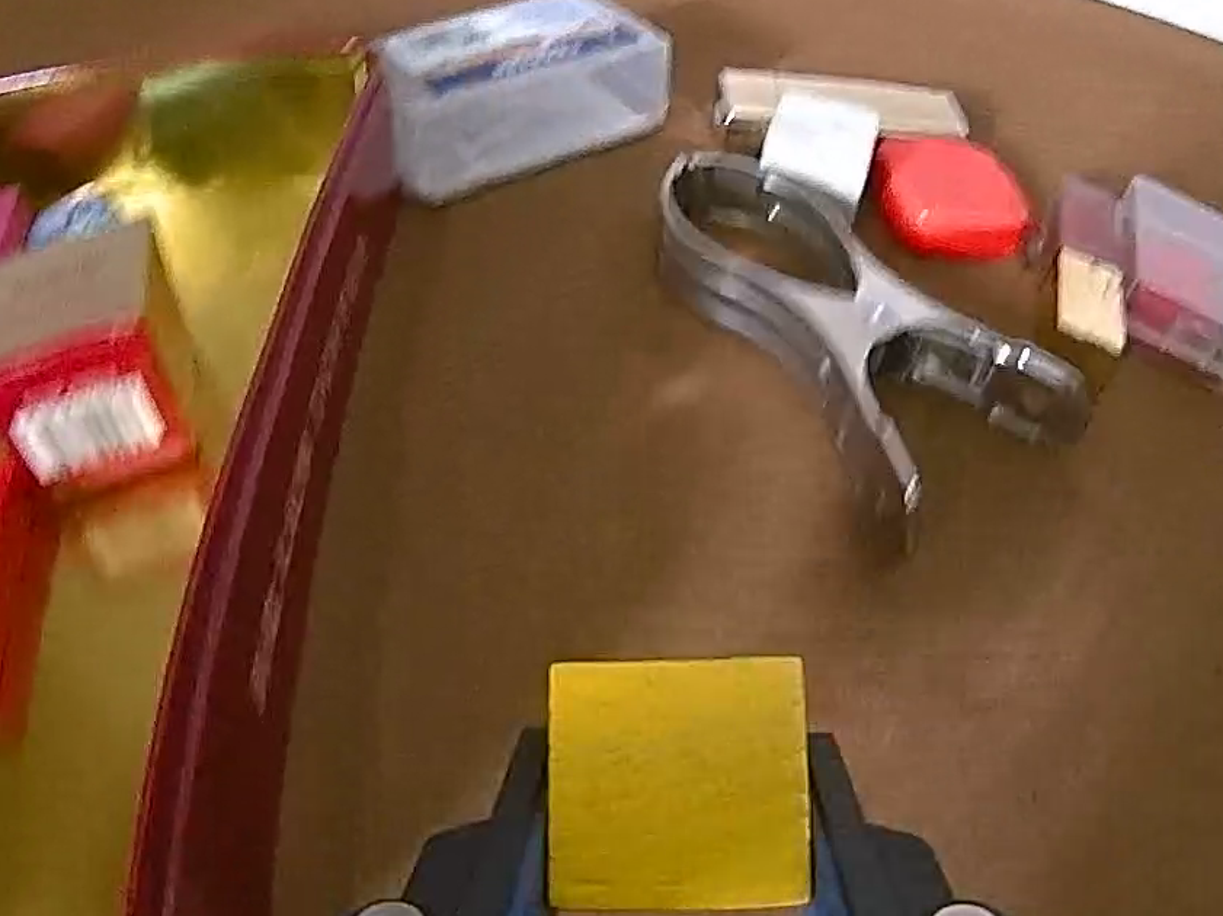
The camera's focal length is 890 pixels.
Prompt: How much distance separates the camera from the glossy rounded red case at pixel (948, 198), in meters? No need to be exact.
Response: Roughly 0.25 m.

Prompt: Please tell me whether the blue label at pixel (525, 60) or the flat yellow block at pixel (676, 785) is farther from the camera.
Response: the blue label

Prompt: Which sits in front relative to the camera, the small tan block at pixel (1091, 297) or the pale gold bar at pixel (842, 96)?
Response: The small tan block is closest.

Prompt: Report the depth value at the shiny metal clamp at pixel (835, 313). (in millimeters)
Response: Estimated at 203 mm.

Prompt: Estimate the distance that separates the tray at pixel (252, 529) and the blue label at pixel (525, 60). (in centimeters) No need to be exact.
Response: roughly 17 cm

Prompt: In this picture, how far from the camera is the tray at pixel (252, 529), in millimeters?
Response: Around 140 mm.

